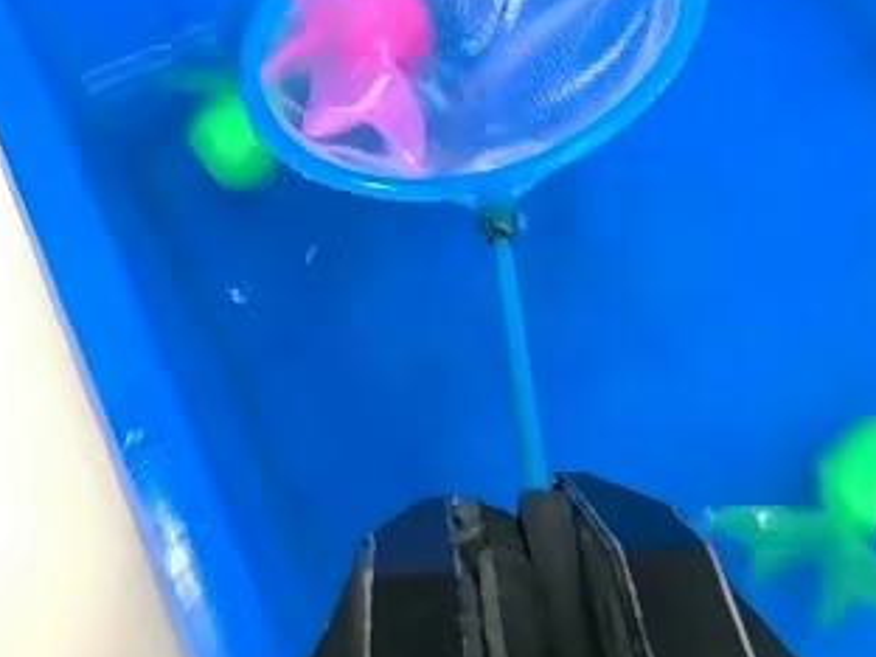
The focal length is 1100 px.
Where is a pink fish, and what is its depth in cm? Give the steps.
Location: (363, 37)
Opposite edges: (274, 53), (417, 64)
Apparent size = √((417 - 274)² + (64 - 53)²) = 143 px
Physical size ≈ 2.3 cm
Distance = focal length × physical size / apparent size = 1100 × 2.3 / 143 = 17.7 cm
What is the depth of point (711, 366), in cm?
20.4
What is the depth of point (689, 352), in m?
0.21
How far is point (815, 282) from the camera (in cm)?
21.3
